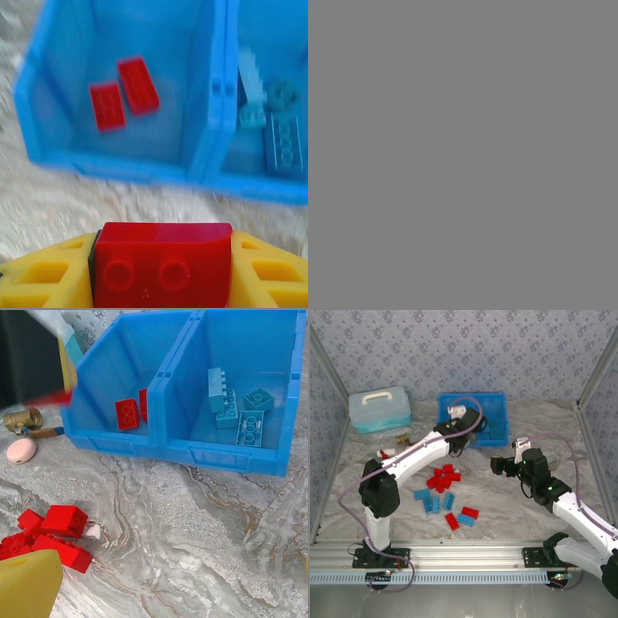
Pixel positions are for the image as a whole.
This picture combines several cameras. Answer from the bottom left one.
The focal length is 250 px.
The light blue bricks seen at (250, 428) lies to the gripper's right.
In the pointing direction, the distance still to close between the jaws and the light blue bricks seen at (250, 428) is 26.3 centimetres.
